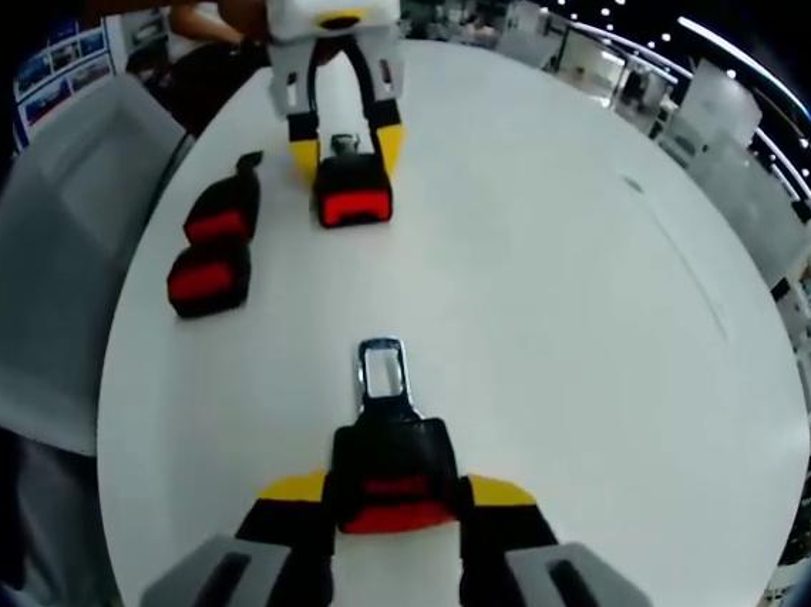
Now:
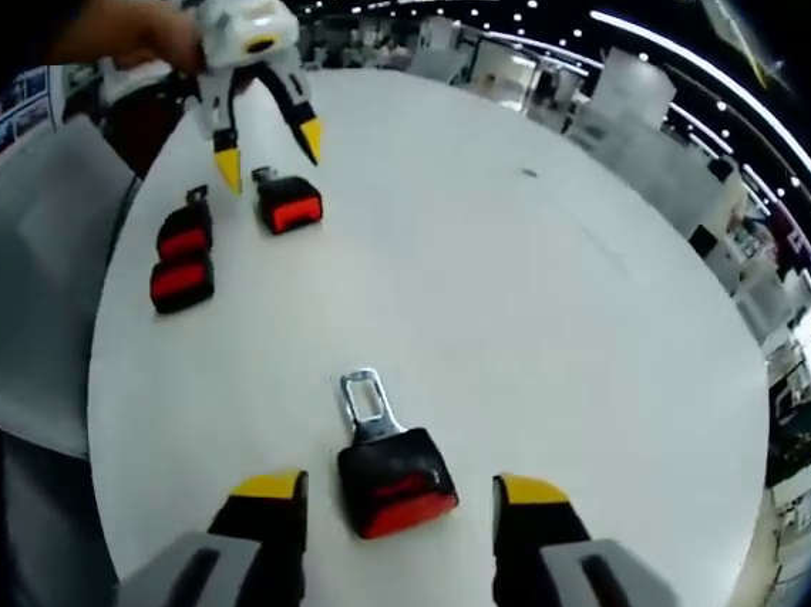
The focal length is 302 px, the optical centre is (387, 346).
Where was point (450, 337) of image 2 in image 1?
[528, 408]
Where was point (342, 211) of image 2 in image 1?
[414, 204]
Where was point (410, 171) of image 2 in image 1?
[503, 164]
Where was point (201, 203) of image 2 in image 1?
[250, 176]
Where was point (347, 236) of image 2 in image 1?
[422, 242]
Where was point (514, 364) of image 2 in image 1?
[592, 452]
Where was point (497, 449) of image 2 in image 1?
hidden
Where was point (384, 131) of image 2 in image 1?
[474, 113]
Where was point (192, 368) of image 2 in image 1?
[209, 394]
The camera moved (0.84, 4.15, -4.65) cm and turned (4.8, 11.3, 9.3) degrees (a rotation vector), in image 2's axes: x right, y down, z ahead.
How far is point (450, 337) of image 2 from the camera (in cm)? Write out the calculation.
Match in image 1: (528, 408)
Lens distortion: too large to triangulate
Estimated depth ~ 20.2 cm
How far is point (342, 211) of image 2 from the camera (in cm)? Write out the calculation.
Match in image 1: (414, 204)
Lens distortion: too large to triangulate
Estimated depth ~ 27.0 cm
